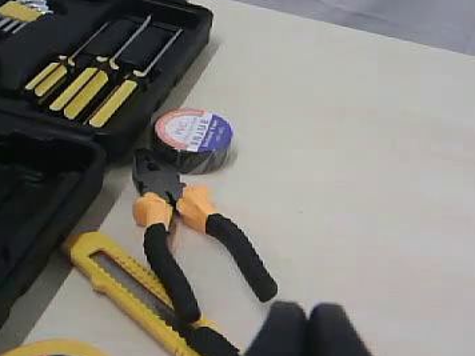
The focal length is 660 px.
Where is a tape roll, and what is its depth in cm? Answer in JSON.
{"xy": [192, 139], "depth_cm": 42.7}
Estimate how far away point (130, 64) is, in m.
0.484
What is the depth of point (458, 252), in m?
0.410
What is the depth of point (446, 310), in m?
0.369
